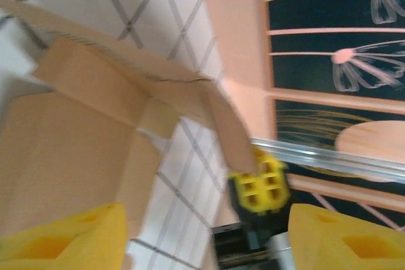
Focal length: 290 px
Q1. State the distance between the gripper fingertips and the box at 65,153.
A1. 22.4 centimetres in a straight line.

